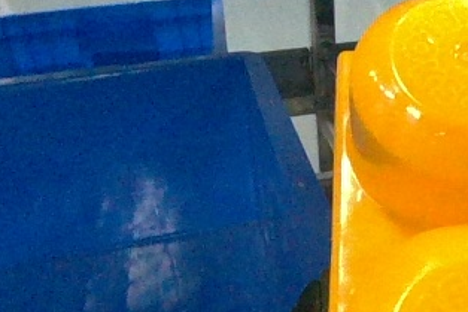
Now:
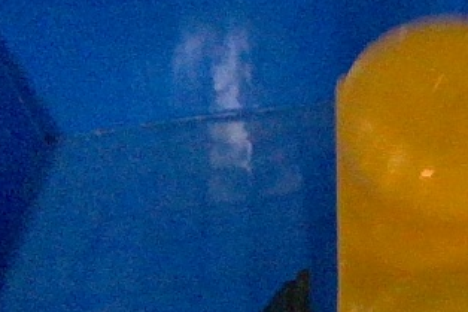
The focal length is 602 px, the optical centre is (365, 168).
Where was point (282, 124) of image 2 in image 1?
[120, 258]
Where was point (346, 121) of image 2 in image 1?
moved
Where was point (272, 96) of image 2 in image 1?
[112, 236]
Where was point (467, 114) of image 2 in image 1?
moved
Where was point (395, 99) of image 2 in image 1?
moved
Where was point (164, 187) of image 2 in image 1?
out of view
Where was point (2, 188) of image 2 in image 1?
out of view
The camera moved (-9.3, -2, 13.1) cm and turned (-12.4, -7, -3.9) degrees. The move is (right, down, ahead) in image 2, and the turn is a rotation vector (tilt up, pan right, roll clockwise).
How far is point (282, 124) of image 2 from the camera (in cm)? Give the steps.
Match in image 1: (120, 258)
Lens distortion: small
With the camera's turn undone = (120, 258) rotated by (12.4, 7, 3.9) degrees = (202, 112)
Disparity in x = 202 - 282 = -80 px
Pixels from centre = 202 - 365 = -163 px
Depth = (focal length × move right - pixels from centre × move ahead) / disparity = (602 × (-9.3) - (-163) × 13.1) / (-80) = (-5598.6 - (-2135.3)) / (-80) = -3463.3 / (-80) = 43.3 cm
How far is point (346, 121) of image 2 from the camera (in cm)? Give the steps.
Match in image 1: it moved, so can't triangulate
Depth ≈ 7.5 cm
